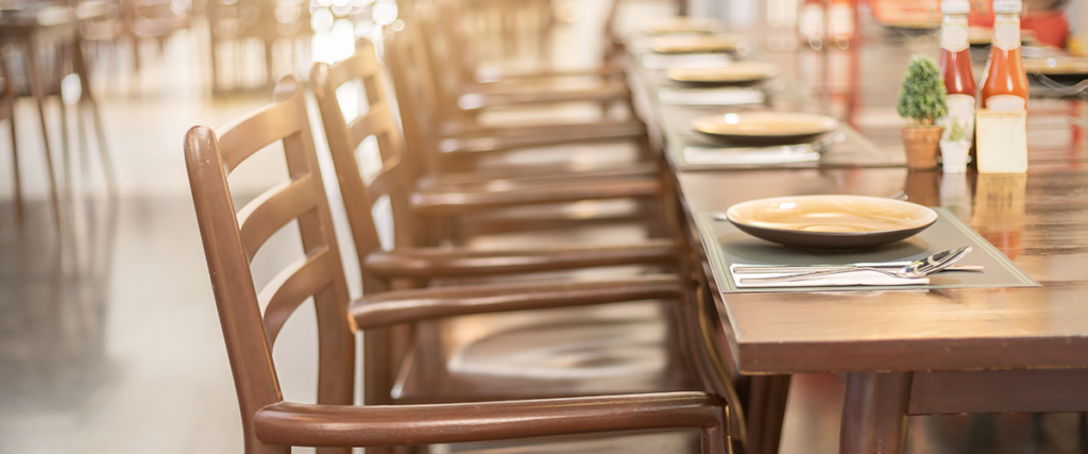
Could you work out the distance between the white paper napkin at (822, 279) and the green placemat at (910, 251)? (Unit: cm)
12.4 cm
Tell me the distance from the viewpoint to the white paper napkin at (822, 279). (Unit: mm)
1302 mm
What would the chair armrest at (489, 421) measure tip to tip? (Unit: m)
0.436 m
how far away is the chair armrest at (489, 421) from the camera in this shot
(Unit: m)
1.317 m
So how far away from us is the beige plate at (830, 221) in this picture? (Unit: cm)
148.1 cm
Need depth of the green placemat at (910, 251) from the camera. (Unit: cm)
137.4 cm
